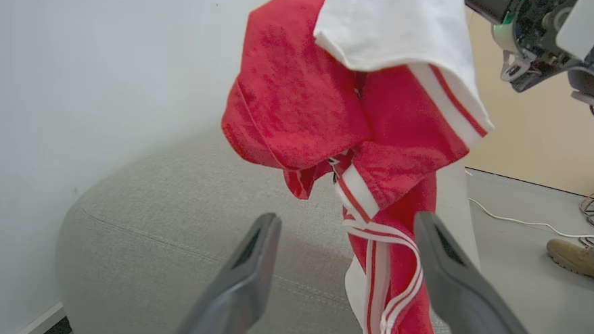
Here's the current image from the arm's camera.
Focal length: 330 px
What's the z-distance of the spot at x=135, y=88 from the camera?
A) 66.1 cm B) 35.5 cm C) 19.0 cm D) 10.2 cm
A) 66.1 cm
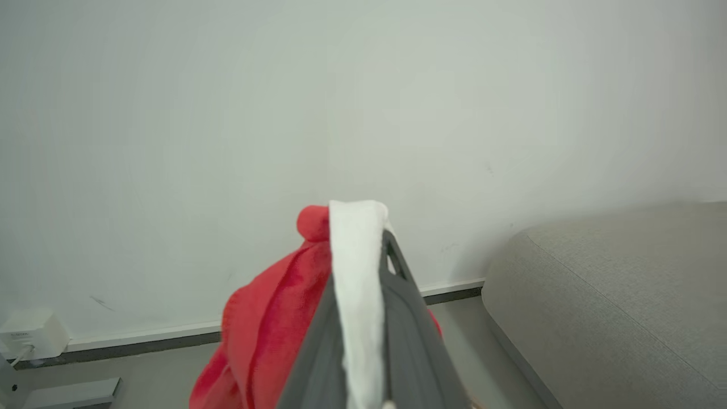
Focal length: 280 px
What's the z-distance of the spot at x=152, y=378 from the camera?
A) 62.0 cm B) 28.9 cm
A) 62.0 cm
